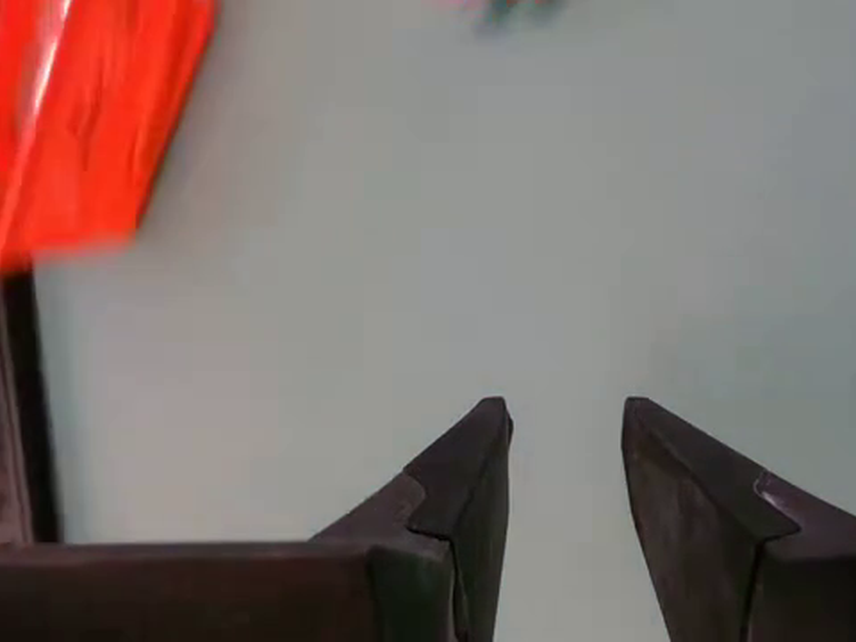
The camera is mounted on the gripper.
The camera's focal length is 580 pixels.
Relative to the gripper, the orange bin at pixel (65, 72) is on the left.
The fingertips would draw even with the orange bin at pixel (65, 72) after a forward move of 142 millimeters.
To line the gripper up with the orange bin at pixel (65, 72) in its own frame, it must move 72 millimeters up.
